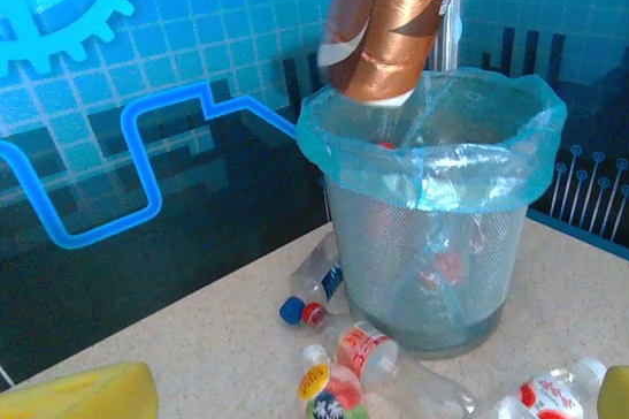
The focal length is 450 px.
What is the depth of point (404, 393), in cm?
47.1
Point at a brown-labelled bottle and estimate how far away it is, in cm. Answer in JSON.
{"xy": [391, 18], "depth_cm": 22.0}
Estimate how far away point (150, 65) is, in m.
0.522
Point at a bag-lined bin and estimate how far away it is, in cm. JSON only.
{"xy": [426, 261], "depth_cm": 45.6}
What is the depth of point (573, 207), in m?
0.771
